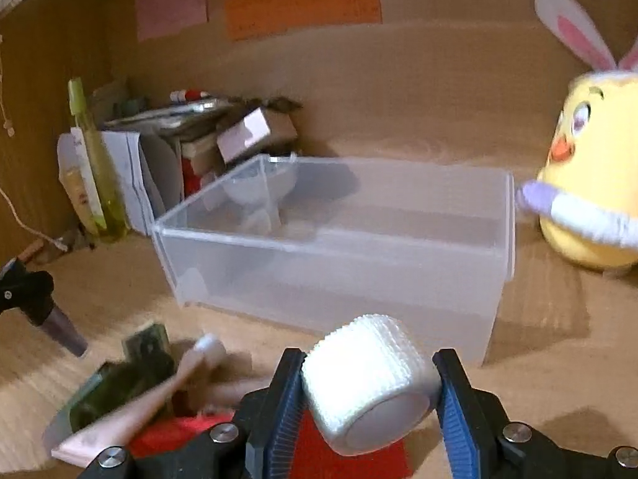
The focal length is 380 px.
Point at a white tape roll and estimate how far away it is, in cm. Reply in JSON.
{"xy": [371, 387], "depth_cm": 9.2}
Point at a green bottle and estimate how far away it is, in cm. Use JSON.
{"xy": [106, 205], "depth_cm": 40.3}
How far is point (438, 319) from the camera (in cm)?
22.3
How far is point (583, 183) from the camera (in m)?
0.254
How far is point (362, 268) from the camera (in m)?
0.218
